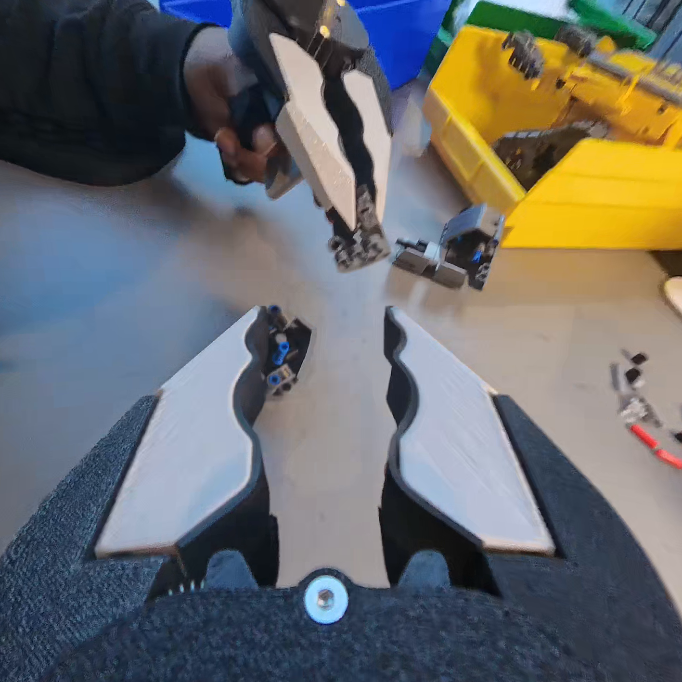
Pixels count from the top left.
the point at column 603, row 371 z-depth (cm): 28
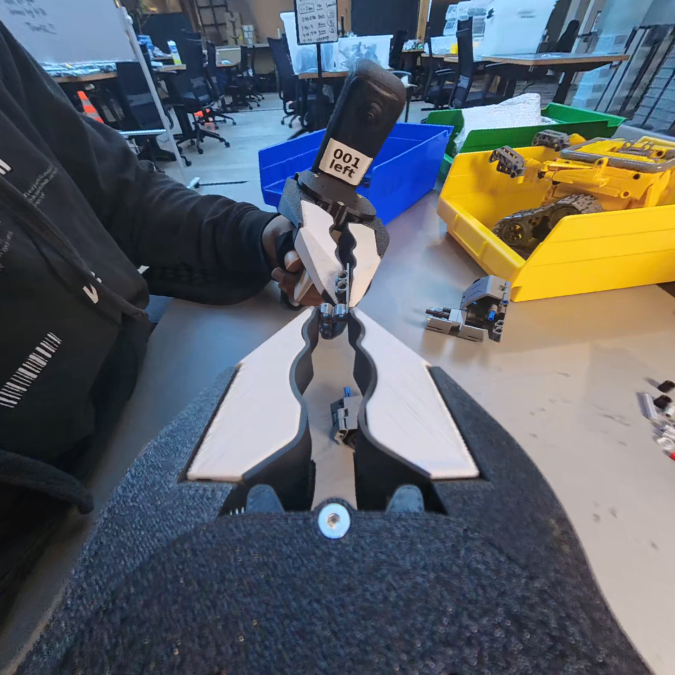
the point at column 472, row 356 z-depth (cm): 27
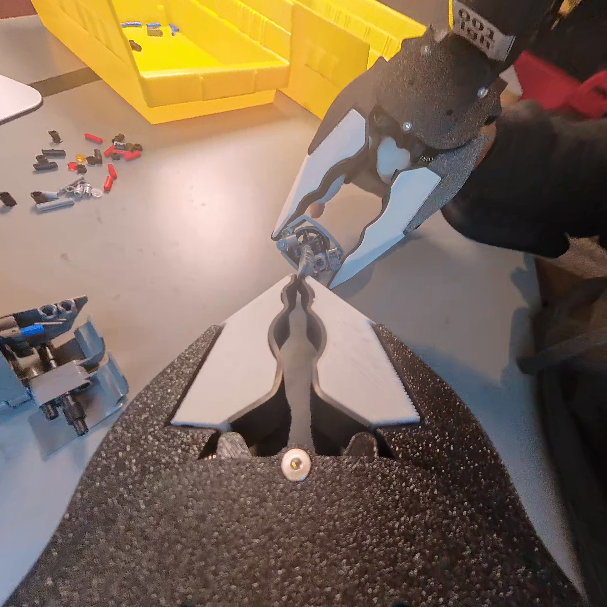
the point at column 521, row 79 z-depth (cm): 74
